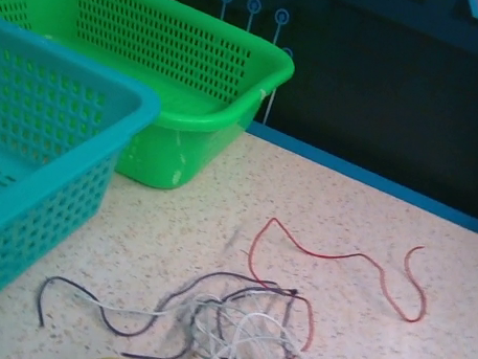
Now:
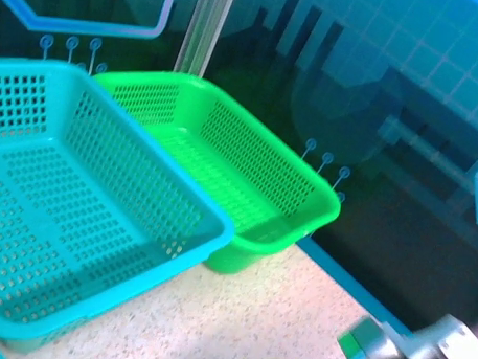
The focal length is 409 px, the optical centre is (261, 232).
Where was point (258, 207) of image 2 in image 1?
[190, 103]
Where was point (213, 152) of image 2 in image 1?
[104, 54]
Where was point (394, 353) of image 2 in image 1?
moved
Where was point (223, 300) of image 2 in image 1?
[182, 221]
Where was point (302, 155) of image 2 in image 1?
[220, 15]
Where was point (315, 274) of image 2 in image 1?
[288, 160]
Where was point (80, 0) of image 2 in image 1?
out of view
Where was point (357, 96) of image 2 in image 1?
out of view
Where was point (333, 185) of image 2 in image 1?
[273, 40]
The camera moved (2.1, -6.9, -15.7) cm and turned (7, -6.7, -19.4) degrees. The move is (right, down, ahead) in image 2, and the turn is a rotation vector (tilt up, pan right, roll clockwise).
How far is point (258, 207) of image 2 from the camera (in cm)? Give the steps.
Match in image 1: (190, 103)
Lens distortion: small
Without the rotation = (190, 103) rotated by (-7, 6.7, 19.4) degrees = (276, 148)
Parallax in y = 148 - 207 = -59 px
Pixels from centre = 148 - 232 = -84 px
Depth = (focal length × move down - pixels from centre × move ahead) / parallax = (409 × (-6.9) - (-84) × (-15.7)) / (-59) = (-2822.1 - 1318.8) / (-59) = -4140.9 / (-59) = 70.2 cm
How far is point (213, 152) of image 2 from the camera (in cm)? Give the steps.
Match in image 1: (104, 54)
Lens distortion: small
Without the rotation = (104, 54) rotated by (-7, 6.7, 19.4) degrees = (216, 83)
Parallax in y = 83 - 152 = -69 px
Pixels from centre = 83 - 232 = -149 px
Depth = (focal length × move down - pixels from centre × move ahead) / parallax = (409 × (-6.9) - (-149) × (-15.7)) / (-69) = (-2822.1 - 2339.3) / (-69) = -5161.4 / (-69) = 74.8 cm
